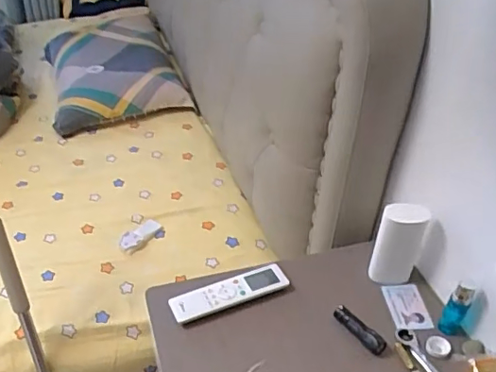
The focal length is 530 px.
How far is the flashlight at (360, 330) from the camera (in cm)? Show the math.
Edges: (336, 306), (383, 352)
Physical size across the view ≈ 9.7 cm
Apparent size = √((383 - 336)² + (352 - 306)²) = 66 px
Distance = focal length · physical size / apparent size = 530 · 9.7 / 66 = 77.9 cm
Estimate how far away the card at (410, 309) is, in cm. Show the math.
Edges: (381, 286), (434, 327)
Physical size across the view ≈ 10.6 cm
Apparent size = √((434 - 381)² + (327 - 286)²) = 67 px
Distance = focal length · physical size / apparent size = 530 · 10.6 / 67 = 83.9 cm
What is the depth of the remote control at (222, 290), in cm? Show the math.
Edges: (172, 313), (284, 273)
Physical size across the view ≈ 19.6 cm
Apparent size = √((284 - 172)² + (313 - 273)²) = 119 px
Distance = focal length · physical size / apparent size = 530 · 19.6 / 119 = 87.3 cm
